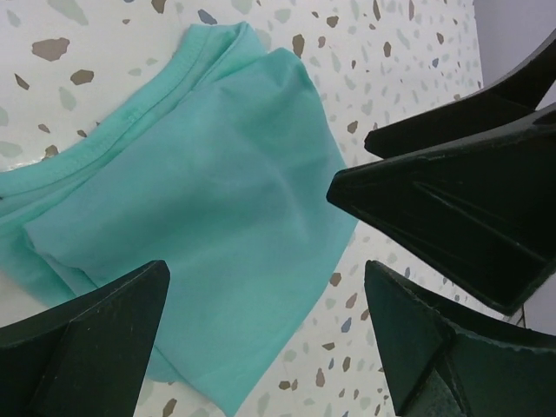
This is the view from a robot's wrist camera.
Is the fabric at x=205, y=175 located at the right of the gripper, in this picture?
No.
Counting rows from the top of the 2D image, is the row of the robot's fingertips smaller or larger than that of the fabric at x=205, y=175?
The row number is larger for the robot's fingertips.
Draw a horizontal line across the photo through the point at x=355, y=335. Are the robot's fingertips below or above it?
In the photo, the robot's fingertips are above the point at x=355, y=335.
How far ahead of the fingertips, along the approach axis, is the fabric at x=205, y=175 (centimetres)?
8.2cm from the fingertips.
